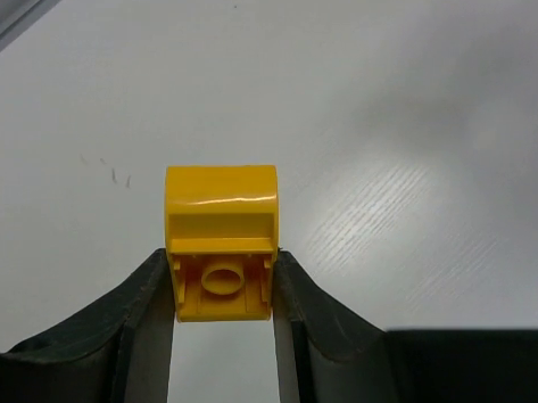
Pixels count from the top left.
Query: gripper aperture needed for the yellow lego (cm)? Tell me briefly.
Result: Around 3.1 cm across.
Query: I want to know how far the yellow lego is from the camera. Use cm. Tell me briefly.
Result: Around 12.2 cm.
